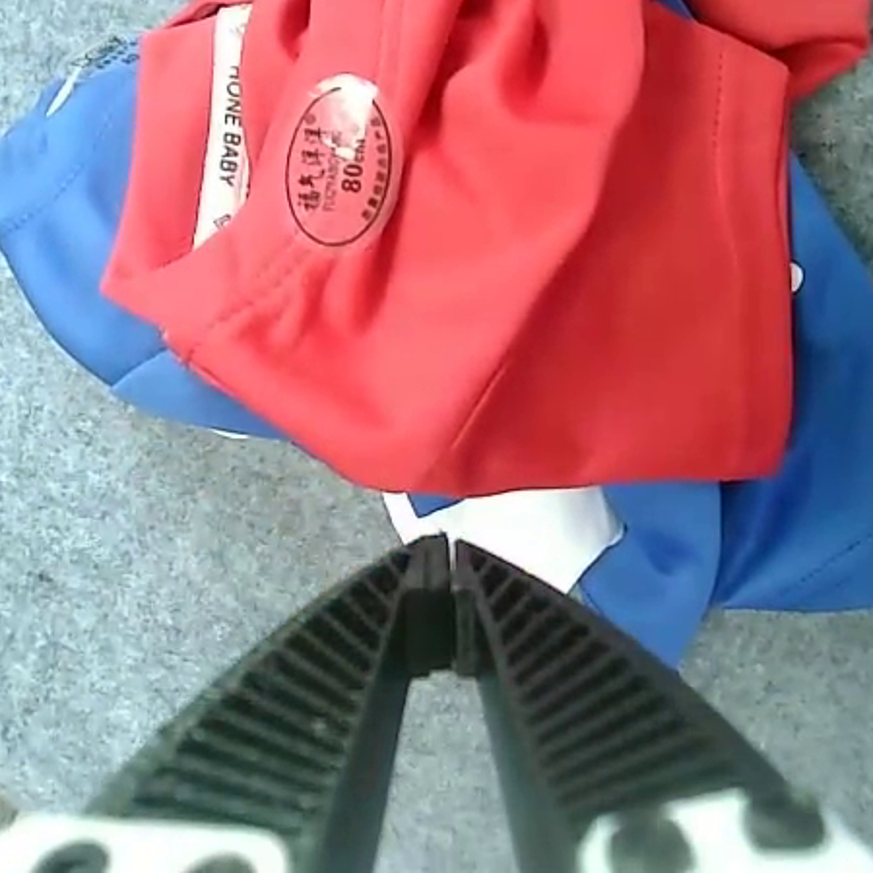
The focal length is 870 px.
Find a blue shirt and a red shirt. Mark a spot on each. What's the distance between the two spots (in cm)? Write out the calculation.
Blue shirt: at (835, 505), depth ~ 22.5 cm
Red shirt: at (524, 272), depth ~ 16.8 cm
Offset in the image plane ~ 9.6 cm
Depth offset = 22.5 - 16.8 = 5.7 cm
Total distance = sqrt(offset in the image plane**2 + depth offset**2) = sqrt(9.6**2 + 5.7**2) = 11.2 cm
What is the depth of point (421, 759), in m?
0.286
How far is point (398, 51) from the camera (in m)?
0.183
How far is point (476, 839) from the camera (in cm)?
28.4
